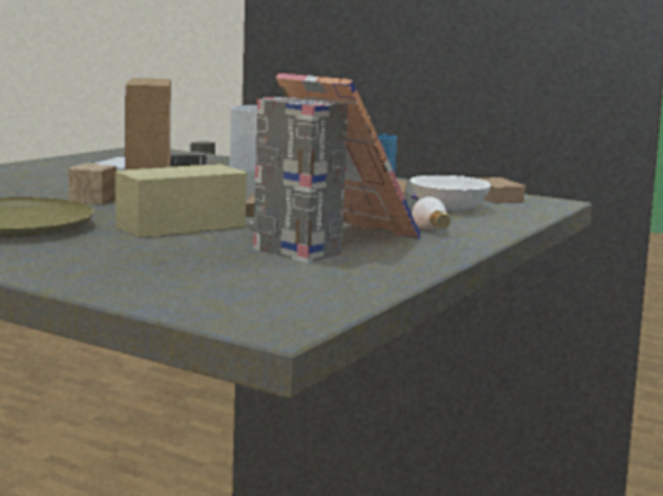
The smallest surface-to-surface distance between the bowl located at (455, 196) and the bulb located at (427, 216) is 64 millimeters.
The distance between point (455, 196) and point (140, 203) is 354 millimeters.
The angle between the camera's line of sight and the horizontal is 13°.
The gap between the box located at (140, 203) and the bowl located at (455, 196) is 217 millimeters.
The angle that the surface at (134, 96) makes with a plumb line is 0°.
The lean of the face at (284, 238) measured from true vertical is 0°.
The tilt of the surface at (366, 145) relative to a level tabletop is 53°.
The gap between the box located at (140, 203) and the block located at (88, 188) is 107 millimeters.
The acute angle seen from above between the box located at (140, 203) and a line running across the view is 35°.
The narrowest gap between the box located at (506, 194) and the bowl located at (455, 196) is 29 millimeters.
